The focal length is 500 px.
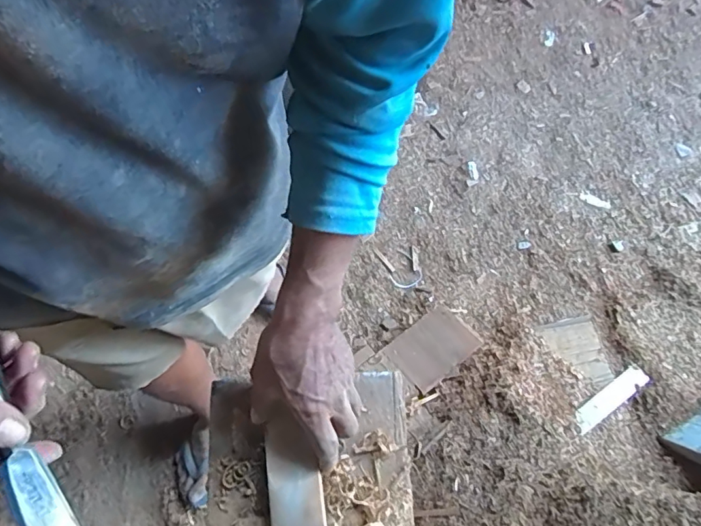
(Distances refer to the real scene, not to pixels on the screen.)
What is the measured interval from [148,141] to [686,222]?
143.6 cm

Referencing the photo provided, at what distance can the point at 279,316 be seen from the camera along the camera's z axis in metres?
0.424

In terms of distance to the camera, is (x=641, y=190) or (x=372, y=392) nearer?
(x=372, y=392)

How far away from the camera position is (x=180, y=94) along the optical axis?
0.308 m

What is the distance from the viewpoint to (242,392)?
52.7 centimetres

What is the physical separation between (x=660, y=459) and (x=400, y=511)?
856 millimetres

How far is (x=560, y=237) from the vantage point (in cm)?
130.4

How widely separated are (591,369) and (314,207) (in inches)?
40.03

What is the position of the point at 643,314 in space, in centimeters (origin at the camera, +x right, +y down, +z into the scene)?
(71.8, 12.6, 122.6)

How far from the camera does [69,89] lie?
0.744 ft

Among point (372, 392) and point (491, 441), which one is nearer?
point (372, 392)

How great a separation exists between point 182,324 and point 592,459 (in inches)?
36.05

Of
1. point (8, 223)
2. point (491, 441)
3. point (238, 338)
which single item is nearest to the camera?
point (8, 223)

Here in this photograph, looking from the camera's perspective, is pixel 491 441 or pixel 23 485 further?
pixel 491 441

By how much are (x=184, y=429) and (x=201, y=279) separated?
0.771m

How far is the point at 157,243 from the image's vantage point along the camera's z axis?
0.378 meters

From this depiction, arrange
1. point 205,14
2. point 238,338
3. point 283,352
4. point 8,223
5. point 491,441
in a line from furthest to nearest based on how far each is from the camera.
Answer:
point 238,338 → point 491,441 → point 283,352 → point 8,223 → point 205,14

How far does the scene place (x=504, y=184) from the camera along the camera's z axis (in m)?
1.333

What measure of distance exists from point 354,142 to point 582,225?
1137 millimetres

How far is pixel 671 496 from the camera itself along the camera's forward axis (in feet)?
2.899

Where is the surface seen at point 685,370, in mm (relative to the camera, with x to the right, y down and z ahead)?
(777, 249, 1160)

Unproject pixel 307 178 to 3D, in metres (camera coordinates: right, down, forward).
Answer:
(-0.033, -0.065, 0.388)

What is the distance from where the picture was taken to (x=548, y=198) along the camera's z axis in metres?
1.340
